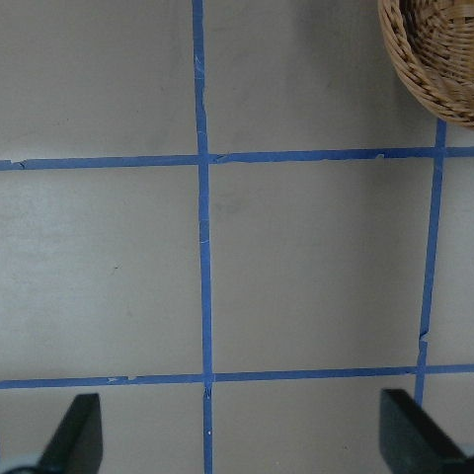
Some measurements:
fingertips to the basket at (452, 48) under 25 cm?
=> No.
